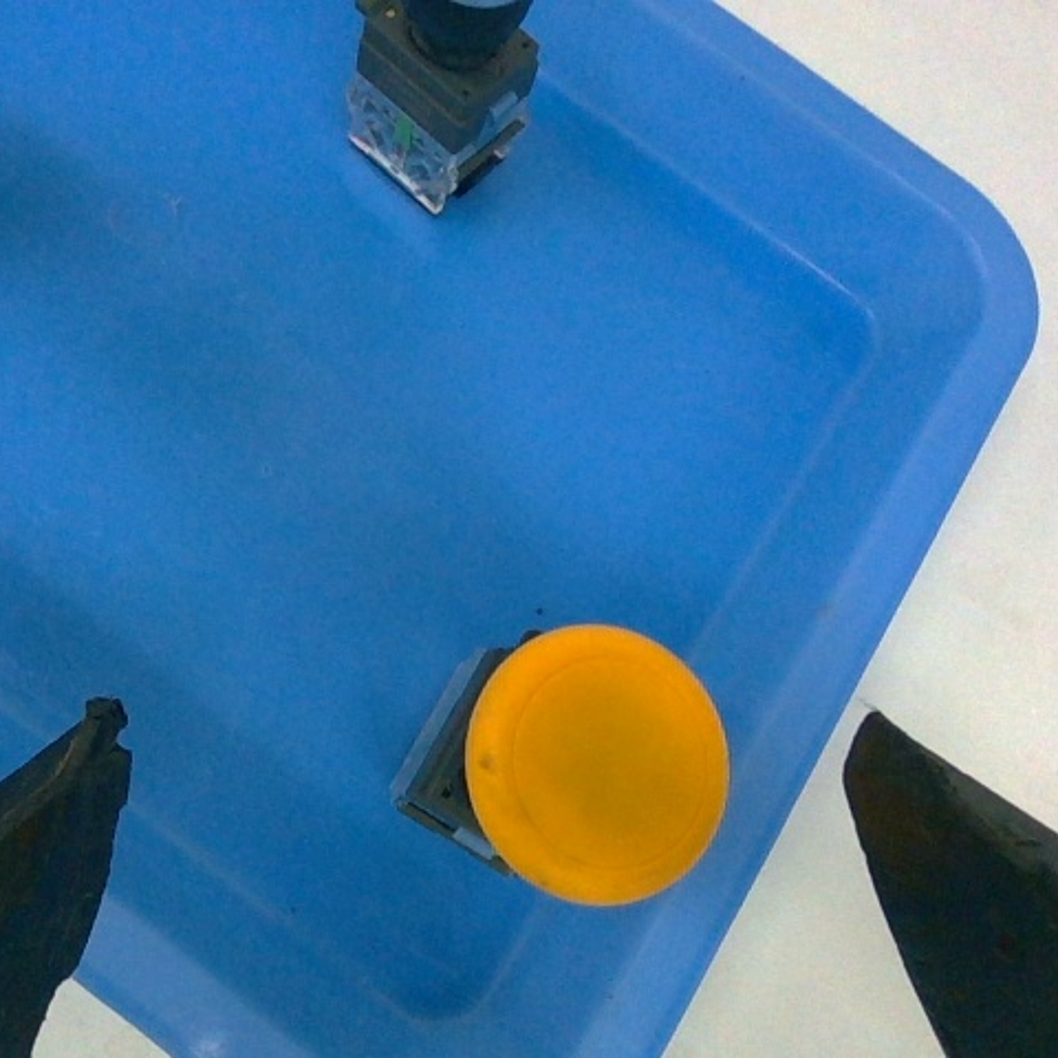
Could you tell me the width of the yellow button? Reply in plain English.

Somewhere near 3.7 centimeters.

